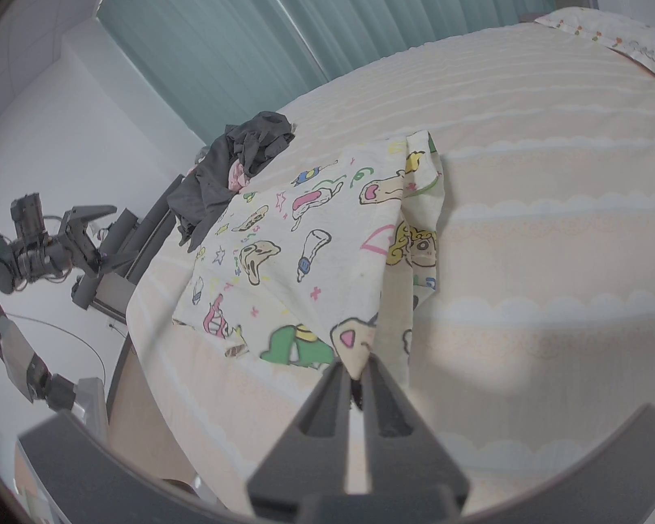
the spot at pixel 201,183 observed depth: 0.466 m.
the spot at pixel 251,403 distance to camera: 0.150 m.
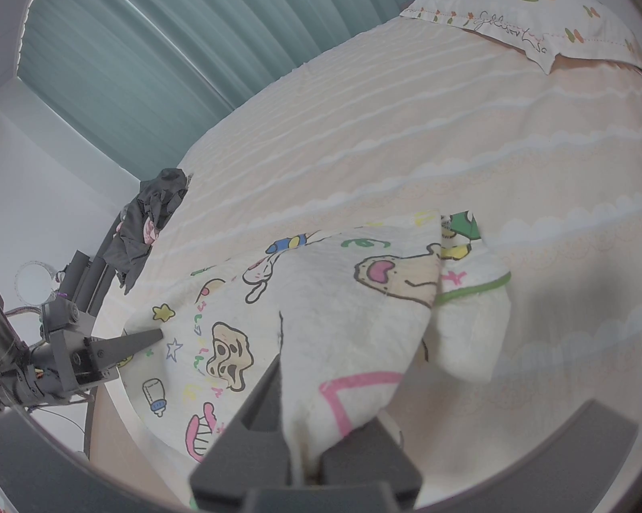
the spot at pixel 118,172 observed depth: 1.577 m.
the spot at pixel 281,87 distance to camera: 0.676 m.
